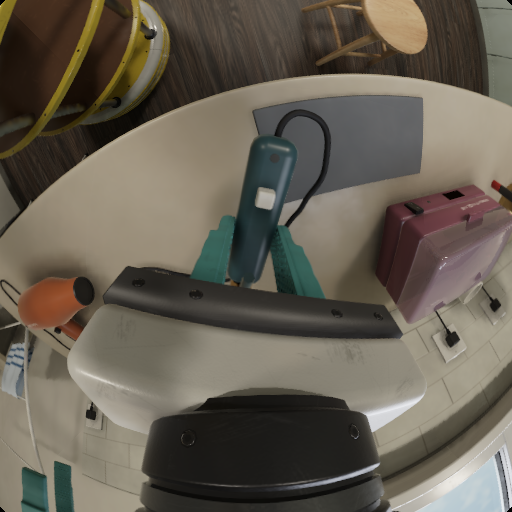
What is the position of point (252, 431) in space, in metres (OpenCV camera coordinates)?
(-0.001, 0.030, 0.028)

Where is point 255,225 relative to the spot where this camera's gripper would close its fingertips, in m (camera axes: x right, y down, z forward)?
(0.002, -0.003, -0.024)

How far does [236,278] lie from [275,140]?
0.122 metres

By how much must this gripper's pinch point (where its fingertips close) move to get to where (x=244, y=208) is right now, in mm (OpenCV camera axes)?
(-6, -15, -30)

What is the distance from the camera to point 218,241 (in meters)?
0.128

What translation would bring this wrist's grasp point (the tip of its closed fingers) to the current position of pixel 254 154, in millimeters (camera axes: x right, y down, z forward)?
(1, -47, -54)

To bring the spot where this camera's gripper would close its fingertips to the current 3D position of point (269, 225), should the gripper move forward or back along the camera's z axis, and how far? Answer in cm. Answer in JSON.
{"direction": "back", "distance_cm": 2.3}

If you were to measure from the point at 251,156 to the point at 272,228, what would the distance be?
5.7 centimetres

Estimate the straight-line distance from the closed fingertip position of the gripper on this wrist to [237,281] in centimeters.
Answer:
4.8

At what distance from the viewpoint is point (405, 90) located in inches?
6.18

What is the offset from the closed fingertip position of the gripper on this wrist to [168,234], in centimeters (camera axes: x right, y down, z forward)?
(-10.4, -0.6, 6.2)

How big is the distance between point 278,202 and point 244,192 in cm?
2.5

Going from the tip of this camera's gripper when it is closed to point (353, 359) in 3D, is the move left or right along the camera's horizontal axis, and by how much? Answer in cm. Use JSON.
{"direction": "right", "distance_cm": 3.1}

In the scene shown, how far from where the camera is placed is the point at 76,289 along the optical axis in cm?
21.7

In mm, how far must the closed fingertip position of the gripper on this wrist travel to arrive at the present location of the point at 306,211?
101

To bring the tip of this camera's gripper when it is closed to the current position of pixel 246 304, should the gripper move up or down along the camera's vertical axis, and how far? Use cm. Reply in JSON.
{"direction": "down", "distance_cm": 3.5}

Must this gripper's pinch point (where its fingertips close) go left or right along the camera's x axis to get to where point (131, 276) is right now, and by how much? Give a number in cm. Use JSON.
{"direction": "left", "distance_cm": 4.1}

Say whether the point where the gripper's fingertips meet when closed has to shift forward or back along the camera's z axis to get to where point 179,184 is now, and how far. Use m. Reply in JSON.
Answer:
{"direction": "forward", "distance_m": 0.025}

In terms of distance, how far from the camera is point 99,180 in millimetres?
185

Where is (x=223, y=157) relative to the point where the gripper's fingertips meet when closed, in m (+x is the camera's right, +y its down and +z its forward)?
(-0.030, -0.079, 0.014)
